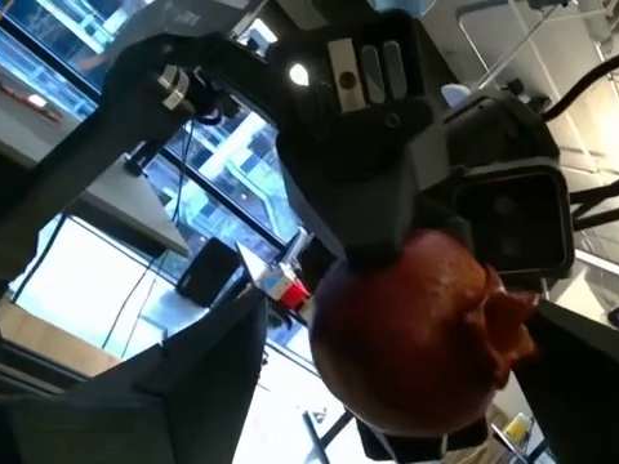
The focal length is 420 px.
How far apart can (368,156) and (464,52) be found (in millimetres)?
3841

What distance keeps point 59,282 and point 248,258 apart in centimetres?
104.0

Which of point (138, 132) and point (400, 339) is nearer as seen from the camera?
point (400, 339)

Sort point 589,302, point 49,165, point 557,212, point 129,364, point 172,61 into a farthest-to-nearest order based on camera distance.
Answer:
point 589,302 → point 49,165 → point 172,61 → point 557,212 → point 129,364

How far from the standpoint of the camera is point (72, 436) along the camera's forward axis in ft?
0.143

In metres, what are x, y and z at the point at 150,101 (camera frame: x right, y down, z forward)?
(-0.159, -0.132, 0.436)

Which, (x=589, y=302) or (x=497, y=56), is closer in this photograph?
(x=497, y=56)

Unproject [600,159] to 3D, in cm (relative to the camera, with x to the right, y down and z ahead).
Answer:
(239.2, -60.0, 318.9)

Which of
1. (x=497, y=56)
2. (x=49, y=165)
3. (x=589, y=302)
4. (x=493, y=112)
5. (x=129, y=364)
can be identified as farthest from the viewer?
(x=589, y=302)

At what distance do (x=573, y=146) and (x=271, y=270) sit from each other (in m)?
2.792

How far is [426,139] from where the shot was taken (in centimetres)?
13.5

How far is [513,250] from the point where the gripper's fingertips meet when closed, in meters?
0.099

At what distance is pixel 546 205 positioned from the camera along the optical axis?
168mm

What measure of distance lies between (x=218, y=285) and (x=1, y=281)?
3059 mm

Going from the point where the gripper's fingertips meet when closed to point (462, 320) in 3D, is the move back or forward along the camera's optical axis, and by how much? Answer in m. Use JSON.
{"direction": "back", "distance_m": 0.026}

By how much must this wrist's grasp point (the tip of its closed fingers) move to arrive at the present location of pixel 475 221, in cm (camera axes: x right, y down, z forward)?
(5.3, -2.3, 7.5)

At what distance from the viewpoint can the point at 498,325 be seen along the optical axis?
81mm

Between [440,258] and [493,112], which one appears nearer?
[440,258]

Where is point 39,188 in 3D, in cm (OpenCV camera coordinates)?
(-27.8, -4.5, 45.9)

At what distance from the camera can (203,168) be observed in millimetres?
3603

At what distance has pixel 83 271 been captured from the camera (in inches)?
108.32

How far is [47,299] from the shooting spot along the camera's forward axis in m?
2.254

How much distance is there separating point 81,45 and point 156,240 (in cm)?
262.1

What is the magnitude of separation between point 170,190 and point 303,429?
2.173 metres

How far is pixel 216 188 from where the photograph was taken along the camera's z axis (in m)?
3.640

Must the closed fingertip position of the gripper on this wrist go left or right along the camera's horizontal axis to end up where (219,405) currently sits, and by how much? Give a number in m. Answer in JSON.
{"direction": "left", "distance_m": 0.038}

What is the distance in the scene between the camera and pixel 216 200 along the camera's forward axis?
3.650 meters
